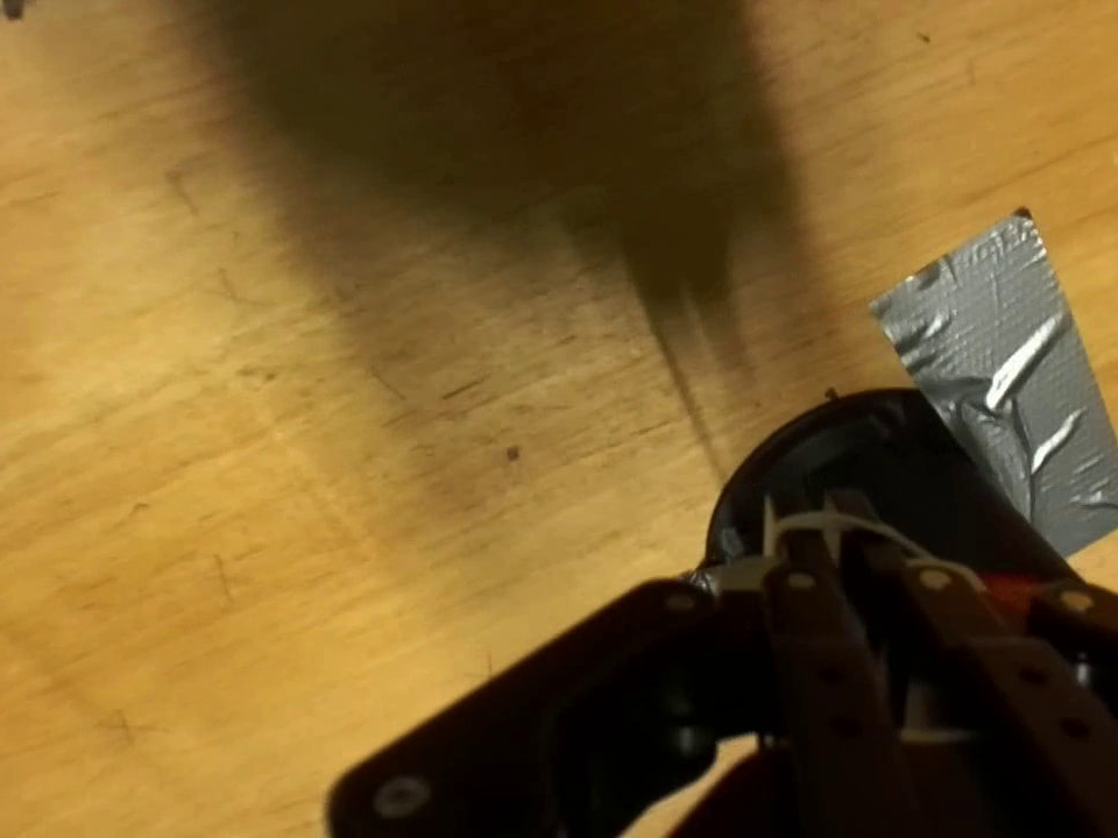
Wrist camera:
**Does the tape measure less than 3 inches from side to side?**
yes

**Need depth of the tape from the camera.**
10.1 inches

